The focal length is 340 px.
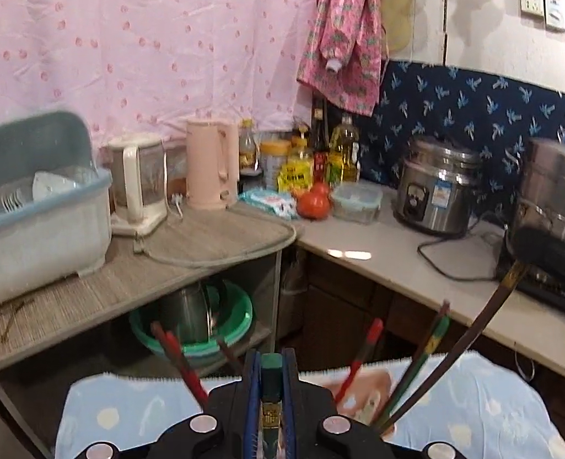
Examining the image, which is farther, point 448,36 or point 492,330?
point 448,36

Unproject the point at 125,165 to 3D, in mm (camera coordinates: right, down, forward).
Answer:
(-339, -148, 677)

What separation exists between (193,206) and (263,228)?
233mm

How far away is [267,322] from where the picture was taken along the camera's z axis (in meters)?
1.015

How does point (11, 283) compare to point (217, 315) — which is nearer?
point (11, 283)

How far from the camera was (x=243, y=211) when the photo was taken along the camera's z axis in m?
0.925

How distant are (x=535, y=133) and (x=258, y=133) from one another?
3.167 ft

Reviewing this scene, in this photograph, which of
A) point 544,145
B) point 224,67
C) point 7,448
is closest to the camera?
point 7,448

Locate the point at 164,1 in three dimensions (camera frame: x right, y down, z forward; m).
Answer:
(-0.305, -0.626, 0.727)

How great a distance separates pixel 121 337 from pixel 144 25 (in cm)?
87.9

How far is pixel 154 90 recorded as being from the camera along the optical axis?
2.698ft

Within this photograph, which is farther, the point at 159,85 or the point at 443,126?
the point at 443,126

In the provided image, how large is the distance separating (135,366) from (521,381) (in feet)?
2.974

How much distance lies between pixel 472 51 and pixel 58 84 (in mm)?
1303

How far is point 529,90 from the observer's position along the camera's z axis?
81.1 centimetres

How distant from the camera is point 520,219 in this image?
0.684 meters

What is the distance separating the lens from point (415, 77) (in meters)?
1.083

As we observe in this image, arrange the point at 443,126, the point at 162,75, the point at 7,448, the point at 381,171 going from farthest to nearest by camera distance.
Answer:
the point at 381,171
the point at 443,126
the point at 162,75
the point at 7,448

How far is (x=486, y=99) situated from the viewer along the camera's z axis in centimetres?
92.9

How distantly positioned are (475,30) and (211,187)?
1.108m

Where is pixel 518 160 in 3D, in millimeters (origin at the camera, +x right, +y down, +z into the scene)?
(614, -199, 718)

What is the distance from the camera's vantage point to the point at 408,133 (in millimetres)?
1189

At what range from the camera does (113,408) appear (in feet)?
1.240
